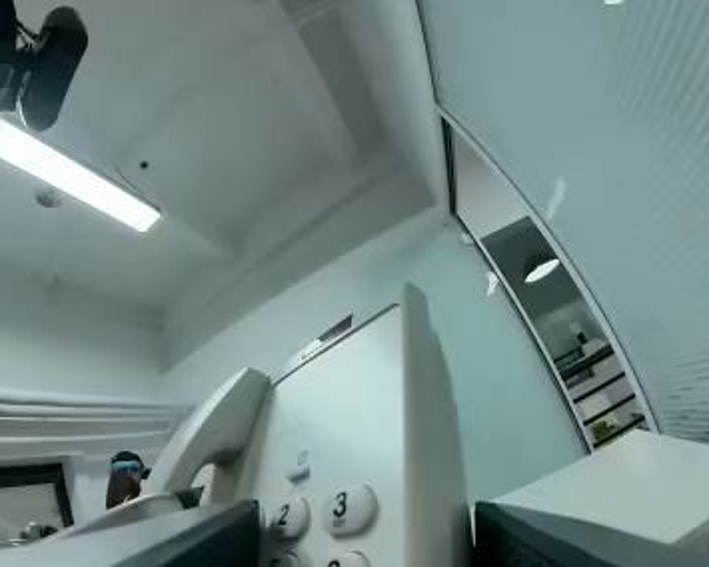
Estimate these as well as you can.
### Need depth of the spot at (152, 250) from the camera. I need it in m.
It's 2.505 meters away.

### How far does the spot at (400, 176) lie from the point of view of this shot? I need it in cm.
The spot at (400, 176) sits about 253.7 centimeters away.

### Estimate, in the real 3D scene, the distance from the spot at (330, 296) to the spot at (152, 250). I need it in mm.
Roughly 1713 millimeters in a straight line.

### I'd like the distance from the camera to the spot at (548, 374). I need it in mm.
Somewhere near 1549 millimeters.

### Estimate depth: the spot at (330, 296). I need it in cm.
I'd estimate 224.7 centimeters.

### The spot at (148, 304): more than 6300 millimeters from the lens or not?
no

